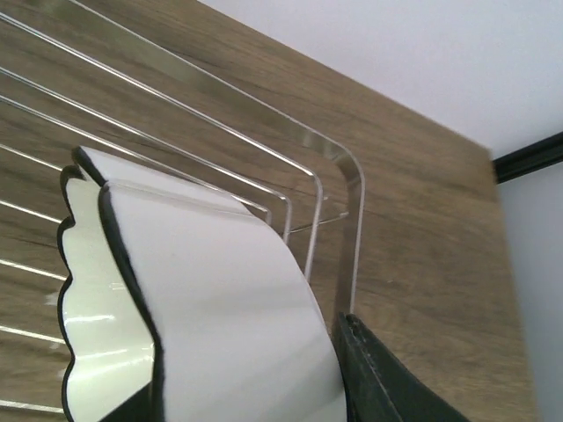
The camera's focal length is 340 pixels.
- Which of the spot at pixel (124, 175) and the spot at pixel (408, 181) is at the greater distance from the camera?
- the spot at pixel (408, 181)
- camera to the spot at pixel (106, 184) longer than camera to the spot at pixel (92, 359)? Return a boolean.
- false
- Kindly provide the distance between the spot at pixel (329, 290) and the spot at pixel (92, 359).
- about 20.0 cm
- Need the farther of the spot at pixel (405, 78) and the spot at pixel (460, 18) from the camera.
- the spot at pixel (405, 78)
- How far does the spot at pixel (329, 290) lie from the point of view of this shot?
- about 30.2 cm
- I need the actual distance from the spot at pixel (405, 78) to the spot at pixel (106, 184), not the on-screen one.
- about 41.2 cm
- Between the spot at pixel (408, 181) and the spot at pixel (460, 18), how far is it?
- about 17.0 cm
